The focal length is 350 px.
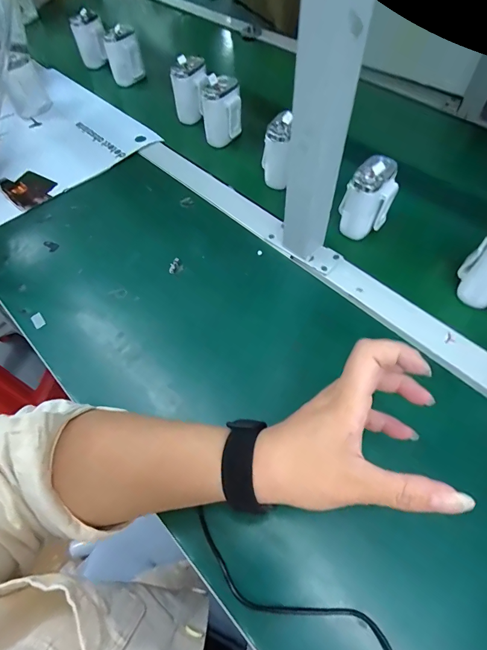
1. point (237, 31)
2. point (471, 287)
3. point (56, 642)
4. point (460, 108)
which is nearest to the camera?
point (56, 642)

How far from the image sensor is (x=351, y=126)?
0.895 metres

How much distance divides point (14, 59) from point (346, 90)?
2.054 feet

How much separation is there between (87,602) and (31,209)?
1.670ft

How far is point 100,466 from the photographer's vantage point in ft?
0.853

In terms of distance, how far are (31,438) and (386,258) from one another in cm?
102.7

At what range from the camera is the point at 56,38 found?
101.9cm

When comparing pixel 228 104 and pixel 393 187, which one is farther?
pixel 228 104

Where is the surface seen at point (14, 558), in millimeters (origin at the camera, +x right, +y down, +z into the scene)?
(-160, 163, 246)

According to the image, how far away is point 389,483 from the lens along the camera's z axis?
0.200 m

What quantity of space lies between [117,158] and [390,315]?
49.1 centimetres

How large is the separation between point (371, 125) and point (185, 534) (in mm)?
983

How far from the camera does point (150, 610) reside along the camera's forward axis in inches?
10.84

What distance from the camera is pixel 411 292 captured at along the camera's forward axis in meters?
1.012

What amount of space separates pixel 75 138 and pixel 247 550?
74.7 centimetres

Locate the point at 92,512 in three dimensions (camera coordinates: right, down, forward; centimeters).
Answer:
(-11.6, 14.4, 27.1)

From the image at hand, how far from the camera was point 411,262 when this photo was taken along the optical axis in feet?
3.330

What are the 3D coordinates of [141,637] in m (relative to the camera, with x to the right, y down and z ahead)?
(-0.066, 0.202, 0.229)

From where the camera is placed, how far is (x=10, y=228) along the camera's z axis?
514mm

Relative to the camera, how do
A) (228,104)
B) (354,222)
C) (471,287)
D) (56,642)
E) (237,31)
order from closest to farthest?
(56,642) → (471,287) → (354,222) → (228,104) → (237,31)

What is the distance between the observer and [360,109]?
2.888 feet

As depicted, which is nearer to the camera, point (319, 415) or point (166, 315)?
point (319, 415)

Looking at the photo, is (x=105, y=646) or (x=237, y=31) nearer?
(x=105, y=646)
